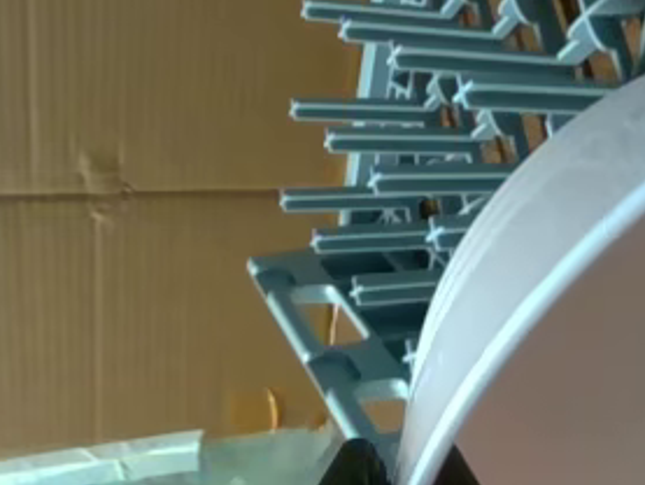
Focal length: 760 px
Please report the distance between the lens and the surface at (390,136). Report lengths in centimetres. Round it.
37 centimetres

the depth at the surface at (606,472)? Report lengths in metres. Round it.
0.13 metres

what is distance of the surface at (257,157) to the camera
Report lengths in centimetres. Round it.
54 centimetres

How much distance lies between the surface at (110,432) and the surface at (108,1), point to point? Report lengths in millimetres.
318 millimetres

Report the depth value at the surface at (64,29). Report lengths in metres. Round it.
0.47 metres

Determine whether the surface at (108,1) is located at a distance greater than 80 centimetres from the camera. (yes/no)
No

